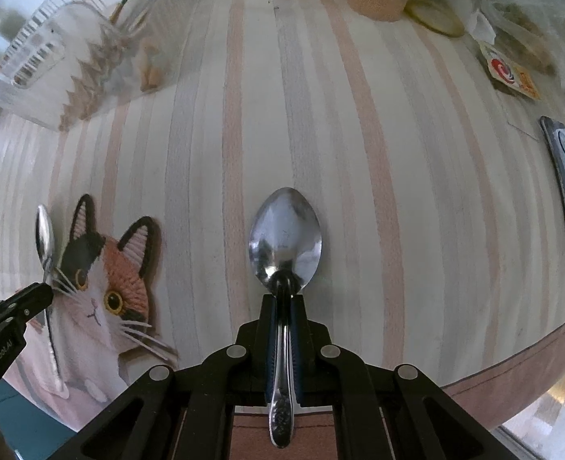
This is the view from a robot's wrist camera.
What's the distance to point (125,227) from the camera position?
A) 29.2 cm B) 14.3 cm

B

Estimate the distance from the camera to the striped cloth @ (405,165).
A) 22.6 cm B) 13.8 cm

B

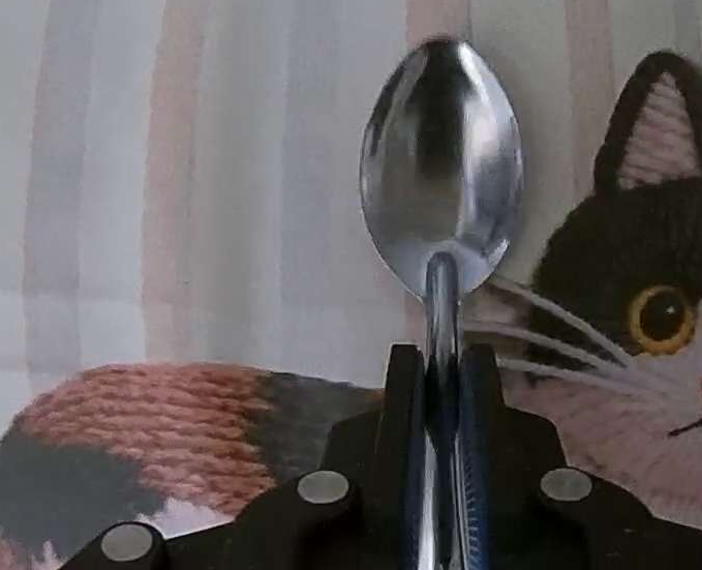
What's the distance to the spoon @ (441,168) from the camera position?
A) 2.9 cm B) 7.9 cm C) 4.8 cm D) 13.2 cm

D

Estimate the distance from the camera to point (361,165).
A) 48.8 cm B) 14.1 cm C) 7.6 cm D) 26.3 cm

B

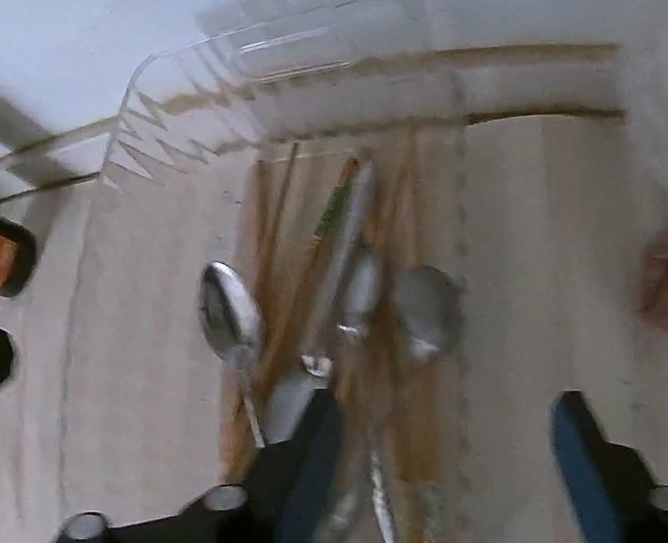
What's the distance to point (177,503) from the camera position?
A) 27.6 cm B) 59.8 cm

A

Estimate the distance from the camera to point (537,151).
A) 50.6 cm B) 25.6 cm

B

